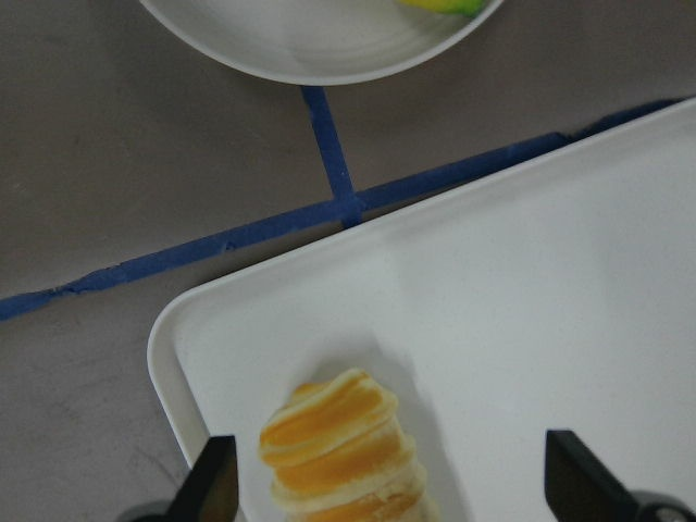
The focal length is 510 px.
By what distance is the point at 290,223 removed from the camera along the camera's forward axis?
0.24m

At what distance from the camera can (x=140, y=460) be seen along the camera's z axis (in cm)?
25.2

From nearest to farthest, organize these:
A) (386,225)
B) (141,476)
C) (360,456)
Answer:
(360,456) → (386,225) → (141,476)

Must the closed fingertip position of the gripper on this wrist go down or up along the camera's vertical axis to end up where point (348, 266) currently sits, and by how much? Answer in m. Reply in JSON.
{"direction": "up", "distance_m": 0.055}

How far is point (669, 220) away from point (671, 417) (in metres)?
0.10

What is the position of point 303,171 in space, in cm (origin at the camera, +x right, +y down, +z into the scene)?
(-2.2, -4.2, 23.9)

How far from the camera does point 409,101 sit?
0.23m

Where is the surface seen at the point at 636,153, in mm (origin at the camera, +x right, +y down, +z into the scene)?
(133, -50, 234)

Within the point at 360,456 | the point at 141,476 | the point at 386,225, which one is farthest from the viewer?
the point at 141,476

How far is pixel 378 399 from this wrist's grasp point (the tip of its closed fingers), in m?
0.06

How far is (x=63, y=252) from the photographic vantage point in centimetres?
24.3

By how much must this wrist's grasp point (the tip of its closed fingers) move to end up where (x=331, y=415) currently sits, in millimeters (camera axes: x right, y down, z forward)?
(-20, 8, 54)

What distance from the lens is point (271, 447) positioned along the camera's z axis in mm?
216

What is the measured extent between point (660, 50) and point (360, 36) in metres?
0.14

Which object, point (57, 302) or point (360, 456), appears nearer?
point (360, 456)

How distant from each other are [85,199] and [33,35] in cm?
8.0

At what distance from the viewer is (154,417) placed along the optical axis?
0.25m

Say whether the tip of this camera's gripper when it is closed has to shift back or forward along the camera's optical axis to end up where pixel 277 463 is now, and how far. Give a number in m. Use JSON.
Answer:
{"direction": "forward", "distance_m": 0.052}

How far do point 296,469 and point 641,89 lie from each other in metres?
0.23

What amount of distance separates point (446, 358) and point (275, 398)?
85 mm

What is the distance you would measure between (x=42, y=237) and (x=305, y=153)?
0.435ft

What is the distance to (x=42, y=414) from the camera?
250 mm

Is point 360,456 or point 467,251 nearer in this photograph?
point 360,456

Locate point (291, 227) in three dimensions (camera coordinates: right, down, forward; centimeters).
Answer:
(-2.8, -1.6, 24.1)

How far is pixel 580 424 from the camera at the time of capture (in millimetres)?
246

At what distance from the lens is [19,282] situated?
24.5 centimetres

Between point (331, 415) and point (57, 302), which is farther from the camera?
point (57, 302)
